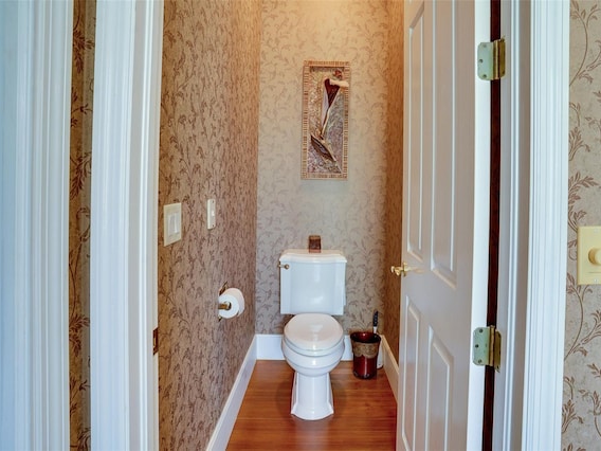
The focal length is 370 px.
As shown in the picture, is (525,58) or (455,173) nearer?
(525,58)

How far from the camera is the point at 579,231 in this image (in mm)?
764

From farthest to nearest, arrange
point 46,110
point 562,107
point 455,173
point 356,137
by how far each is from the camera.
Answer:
point 356,137 > point 455,173 > point 562,107 > point 46,110

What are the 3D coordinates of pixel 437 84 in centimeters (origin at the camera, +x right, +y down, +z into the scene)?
(44, -45, 116)

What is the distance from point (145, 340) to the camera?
792 mm

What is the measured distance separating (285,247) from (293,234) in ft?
0.37

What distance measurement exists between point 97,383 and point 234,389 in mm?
1393

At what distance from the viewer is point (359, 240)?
8.80ft

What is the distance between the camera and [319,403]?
6.64 ft

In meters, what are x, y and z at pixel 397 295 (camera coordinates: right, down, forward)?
(0.61, 0.44, 2.27)

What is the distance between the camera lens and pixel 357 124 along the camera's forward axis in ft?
8.68

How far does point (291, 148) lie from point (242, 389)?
5.35 ft

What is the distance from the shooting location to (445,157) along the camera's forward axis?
1.09 meters

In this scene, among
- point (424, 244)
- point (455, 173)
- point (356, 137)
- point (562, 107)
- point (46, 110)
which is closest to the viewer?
point (46, 110)

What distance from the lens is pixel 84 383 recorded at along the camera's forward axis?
74 cm

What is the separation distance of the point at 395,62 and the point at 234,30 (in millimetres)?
1076

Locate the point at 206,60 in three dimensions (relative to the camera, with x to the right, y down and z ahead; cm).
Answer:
(-36, -63, 142)

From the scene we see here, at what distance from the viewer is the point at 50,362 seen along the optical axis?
25.0 inches

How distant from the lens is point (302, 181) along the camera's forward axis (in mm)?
2693

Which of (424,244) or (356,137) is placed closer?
(424,244)

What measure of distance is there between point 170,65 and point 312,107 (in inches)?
65.7

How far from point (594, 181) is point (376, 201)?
1907 mm

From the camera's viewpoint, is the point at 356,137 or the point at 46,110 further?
the point at 356,137
